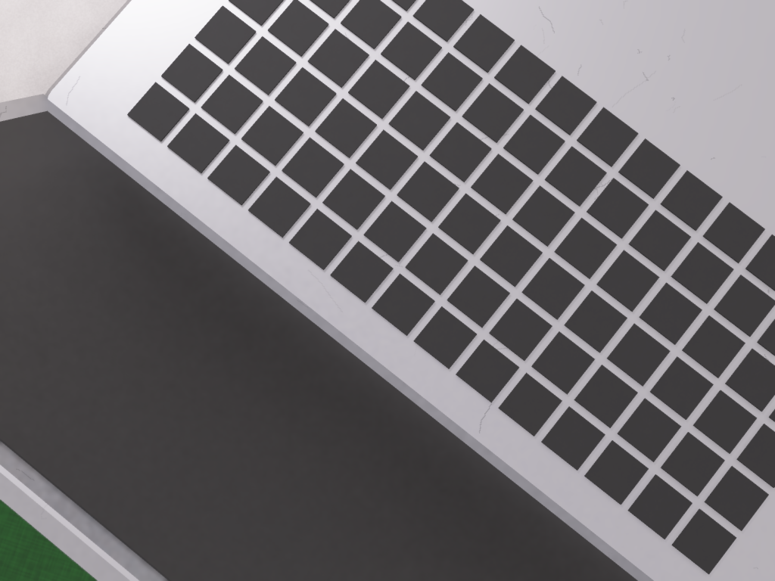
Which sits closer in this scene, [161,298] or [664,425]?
[161,298]

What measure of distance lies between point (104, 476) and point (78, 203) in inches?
5.70

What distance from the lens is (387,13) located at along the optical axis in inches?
23.95

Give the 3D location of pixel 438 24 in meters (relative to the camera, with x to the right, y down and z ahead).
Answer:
(0.019, -0.098, 0.608)

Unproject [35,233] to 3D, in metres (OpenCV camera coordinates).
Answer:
(-0.109, -0.018, 0.512)

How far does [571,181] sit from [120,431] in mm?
217

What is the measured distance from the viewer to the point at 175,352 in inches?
19.75

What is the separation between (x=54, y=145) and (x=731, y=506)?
10.46 inches

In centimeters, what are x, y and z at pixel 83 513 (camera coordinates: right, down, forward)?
(-7.5, 5.5, 40.9)

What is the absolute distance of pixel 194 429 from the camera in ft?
1.55

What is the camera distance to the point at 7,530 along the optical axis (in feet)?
4.38

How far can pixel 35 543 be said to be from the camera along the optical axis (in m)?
1.33

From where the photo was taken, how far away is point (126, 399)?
0.46 metres

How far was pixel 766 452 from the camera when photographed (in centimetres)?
57.7

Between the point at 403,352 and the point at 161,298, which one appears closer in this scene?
the point at 161,298

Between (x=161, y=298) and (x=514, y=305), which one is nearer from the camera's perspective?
(x=161, y=298)

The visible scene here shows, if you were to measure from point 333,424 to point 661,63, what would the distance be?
19.1cm

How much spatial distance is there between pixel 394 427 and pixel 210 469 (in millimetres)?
102

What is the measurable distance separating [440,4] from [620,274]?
12.0 cm

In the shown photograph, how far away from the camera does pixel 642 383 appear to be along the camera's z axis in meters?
0.58

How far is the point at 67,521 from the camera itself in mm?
403
